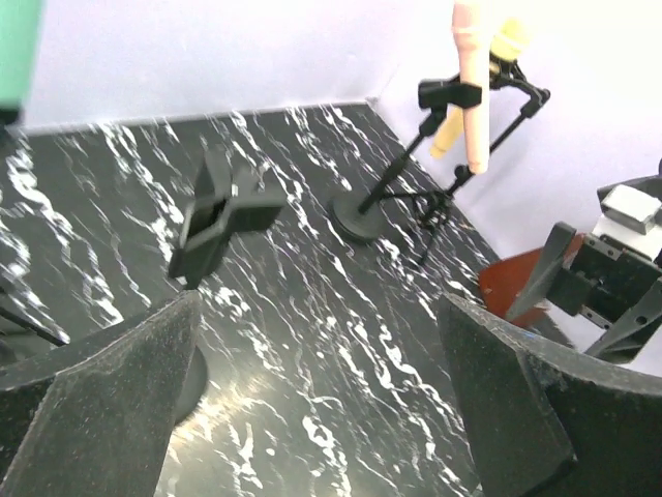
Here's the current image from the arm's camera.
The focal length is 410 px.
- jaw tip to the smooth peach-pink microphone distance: 44.8 cm.
